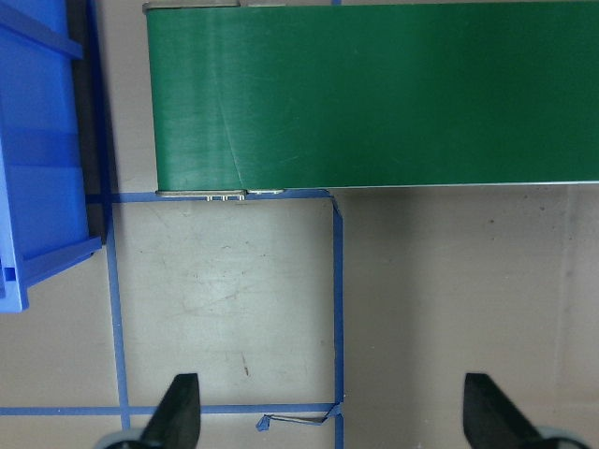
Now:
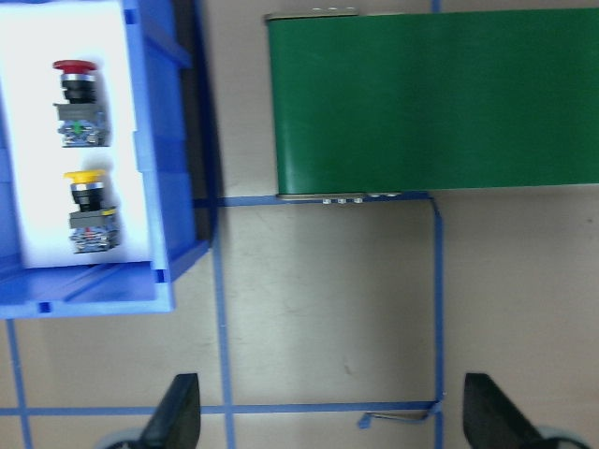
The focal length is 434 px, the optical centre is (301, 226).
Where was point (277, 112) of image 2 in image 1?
[156, 105]
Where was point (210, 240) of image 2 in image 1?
[103, 237]
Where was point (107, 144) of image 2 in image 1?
out of view
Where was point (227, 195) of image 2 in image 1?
[122, 190]
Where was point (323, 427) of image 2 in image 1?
[222, 429]
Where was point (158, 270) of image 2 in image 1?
[9, 268]
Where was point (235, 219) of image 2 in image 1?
[130, 215]
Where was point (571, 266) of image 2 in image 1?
[470, 269]
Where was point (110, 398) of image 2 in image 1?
[2, 398]
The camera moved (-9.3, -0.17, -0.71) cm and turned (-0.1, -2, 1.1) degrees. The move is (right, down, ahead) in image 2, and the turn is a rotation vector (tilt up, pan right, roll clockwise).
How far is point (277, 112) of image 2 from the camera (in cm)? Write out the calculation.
In image 1: (156, 105)
Lens distortion: small
With the camera's turn undone = (156, 105) rotated by (0.1, 2, -1.1) degrees = (170, 108)
Shift in x = 170 - 277 = -107 px
Pixels from centre = 170 - 301 = -131 px
Depth = (focal length × move right - pixels from centre × move ahead) / shift = (434 × (-9.3) - (-131) × (-0.71)) / (-107) = (-4036.2 - 93.01) / (-107) = -4129.21 / (-107) = 38.6 cm
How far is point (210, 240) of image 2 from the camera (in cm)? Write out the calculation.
In image 1: (103, 237)
Lens distortion: small
With the camera's turn undone = (103, 237) rotated by (0.1, 2, -1.1) degrees = (121, 240)
Shift in x = 121 - 210 = -89 px
Pixels from centre = 121 - 301 = -180 px
Depth = (focal length × move right - pixels from centre × move ahead) / shift = (434 × (-9.3) - (-180) × (-0.71)) / (-89) = (-4036.2 - 127.8) / (-89) = -4164 / (-89) = 46.8 cm
